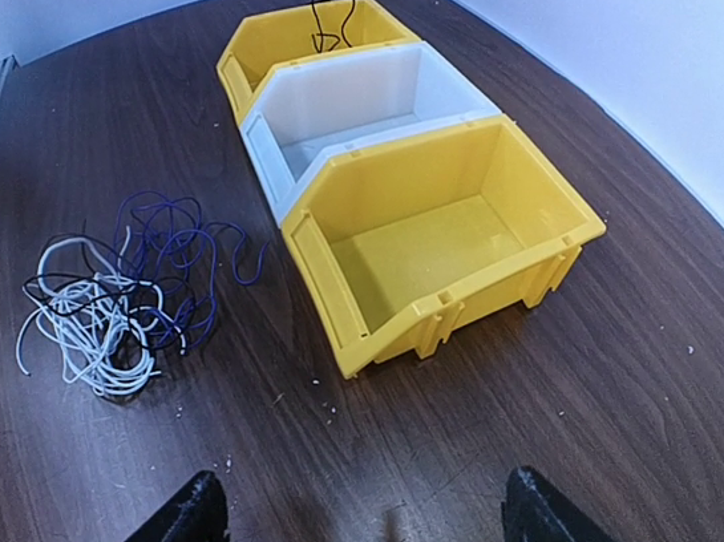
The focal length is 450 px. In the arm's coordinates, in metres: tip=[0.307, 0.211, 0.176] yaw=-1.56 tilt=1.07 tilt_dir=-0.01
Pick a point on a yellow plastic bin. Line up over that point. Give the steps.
Yellow plastic bin: pixel (419, 235)
Going straight down, the gripper lands at: (354, 531)
Offset right in the image ≈ 0.049 m
Offset up in the image ≈ 0.208 m
Image right, in the arm's axes = (cos(yaw), sin(yaw)) = (cos(-1.56), sin(-1.56)) = (0.011, -1.000)
Image up, in the arm's axes = (-sin(yaw), cos(yaw)) = (1.000, 0.011)
Move = offset right × image right + offset up × image up = 0.049 × (0.011, -1.000) + 0.208 × (1.000, 0.011) = (0.209, -0.047) m
Target = tip + move = (0.307, 0.211) + (0.209, -0.047) = (0.516, 0.164) m
Distance to move = √(0.209² + (-0.047)²) = 0.214 m
Lined up before the move (within 0.02 m)? 0.214 ≥ 0.02, so no
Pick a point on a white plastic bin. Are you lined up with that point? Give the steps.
White plastic bin: pixel (323, 109)
Going straight down, the gripper lands at: (354, 531)
Offset right in the image ≈ -0.027 m
Offset up in the image ≈ 0.326 m
Image right, in the arm's axes = (cos(yaw), sin(yaw)) = (cos(-1.56), sin(-1.56)) = (0.011, -1.000)
Image up, in the arm's axes = (-sin(yaw), cos(yaw)) = (1.000, 0.011)
Move = offset right × image right + offset up × image up = -0.027 × (0.011, -1.000) + 0.326 × (1.000, 0.011) = (0.326, 0.031) m
Target = tip + move = (0.307, 0.211) + (0.326, 0.031) = (0.633, 0.242) m
Distance to move = √(0.326² + 0.031²) = 0.327 m
Lined up (within 0.02 m)? 0.327 ≥ 0.02, so no
